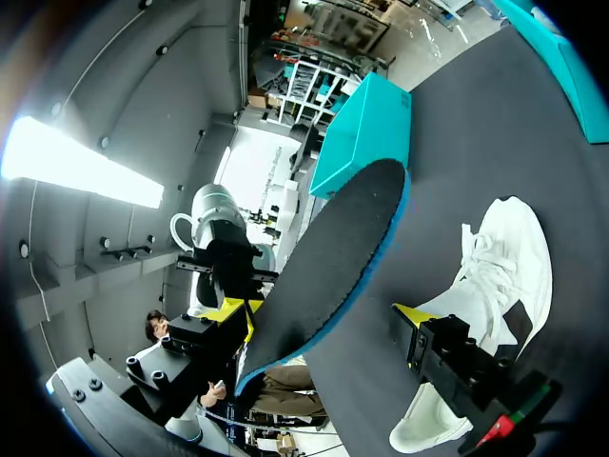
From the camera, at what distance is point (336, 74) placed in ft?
8.070

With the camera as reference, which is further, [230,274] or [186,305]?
[186,305]

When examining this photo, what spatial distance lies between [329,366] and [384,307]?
0.298 metres

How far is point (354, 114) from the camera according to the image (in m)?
0.595

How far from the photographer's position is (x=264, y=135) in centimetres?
449.6

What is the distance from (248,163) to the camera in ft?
14.630

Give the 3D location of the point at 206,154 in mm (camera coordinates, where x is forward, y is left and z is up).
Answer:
(4163, 2851, 2000)

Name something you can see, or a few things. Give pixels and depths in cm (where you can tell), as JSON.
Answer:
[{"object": "shoe", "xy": [485, 286], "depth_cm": 11.6}, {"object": "insole", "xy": [333, 266]}]

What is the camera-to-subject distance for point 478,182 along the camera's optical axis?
0.223 meters

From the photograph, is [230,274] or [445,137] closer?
[230,274]

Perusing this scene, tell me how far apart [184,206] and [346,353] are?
200.14 inches

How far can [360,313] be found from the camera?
1.494 feet

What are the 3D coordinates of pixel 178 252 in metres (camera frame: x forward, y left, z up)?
(3.908, 3.367, -0.440)

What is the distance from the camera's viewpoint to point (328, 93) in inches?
120.42

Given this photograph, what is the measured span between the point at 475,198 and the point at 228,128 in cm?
549.8

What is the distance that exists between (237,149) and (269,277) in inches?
199.87

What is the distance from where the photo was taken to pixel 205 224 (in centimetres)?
26.6
